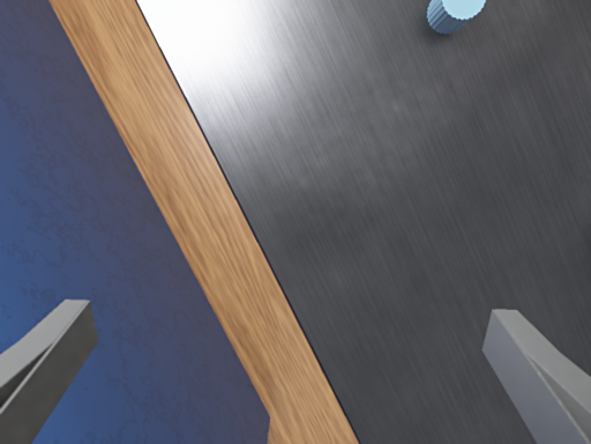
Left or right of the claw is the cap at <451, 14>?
right
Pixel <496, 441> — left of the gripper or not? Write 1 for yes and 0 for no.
0
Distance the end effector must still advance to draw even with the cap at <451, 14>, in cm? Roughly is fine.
roughly 18 cm
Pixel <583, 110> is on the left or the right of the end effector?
right
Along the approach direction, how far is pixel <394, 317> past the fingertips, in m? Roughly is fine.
roughly 0.16 m
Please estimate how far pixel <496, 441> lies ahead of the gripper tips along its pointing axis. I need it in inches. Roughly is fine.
roughly 5 in
